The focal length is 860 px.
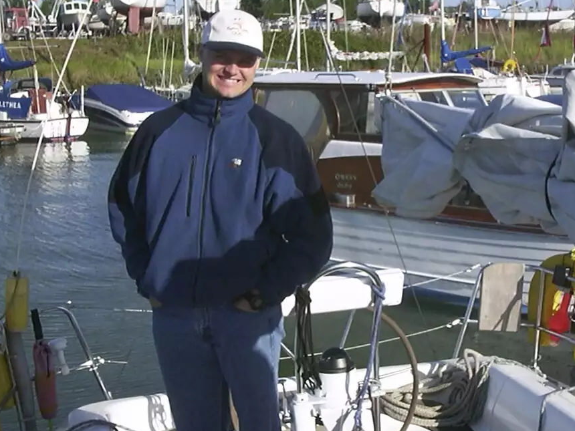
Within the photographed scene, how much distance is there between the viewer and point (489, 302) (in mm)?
4514

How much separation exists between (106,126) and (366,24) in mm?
16248

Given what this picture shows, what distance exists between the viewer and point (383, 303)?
10.3ft

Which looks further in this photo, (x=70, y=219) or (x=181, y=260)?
(x=70, y=219)

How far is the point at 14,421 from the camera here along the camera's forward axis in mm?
7075

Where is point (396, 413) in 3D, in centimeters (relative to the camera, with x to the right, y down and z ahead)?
(50, 92, 393)

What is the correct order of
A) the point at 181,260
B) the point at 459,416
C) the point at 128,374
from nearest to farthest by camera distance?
the point at 181,260
the point at 459,416
the point at 128,374

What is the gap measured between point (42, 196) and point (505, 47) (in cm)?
2172

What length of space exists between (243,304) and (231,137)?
0.48 meters

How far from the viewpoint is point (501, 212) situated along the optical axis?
2.60 meters

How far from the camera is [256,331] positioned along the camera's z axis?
99.9 inches

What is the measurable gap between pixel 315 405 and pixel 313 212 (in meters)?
0.85

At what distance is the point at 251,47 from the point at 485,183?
821 millimetres

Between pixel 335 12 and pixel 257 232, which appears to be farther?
pixel 335 12

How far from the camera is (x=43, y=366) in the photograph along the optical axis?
4028mm

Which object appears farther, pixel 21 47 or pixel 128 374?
pixel 21 47

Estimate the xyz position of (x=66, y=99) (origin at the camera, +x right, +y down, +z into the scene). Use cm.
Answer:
(-704, -373, 2801)

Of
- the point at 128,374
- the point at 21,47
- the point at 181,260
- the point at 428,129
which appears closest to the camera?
the point at 181,260

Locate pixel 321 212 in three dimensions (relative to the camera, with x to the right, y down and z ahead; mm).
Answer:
(101, -10, 2533)

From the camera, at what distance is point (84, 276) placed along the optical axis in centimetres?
1106

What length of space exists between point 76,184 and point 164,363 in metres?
16.3

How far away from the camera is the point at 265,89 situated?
9.82 m

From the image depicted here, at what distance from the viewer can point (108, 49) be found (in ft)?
128
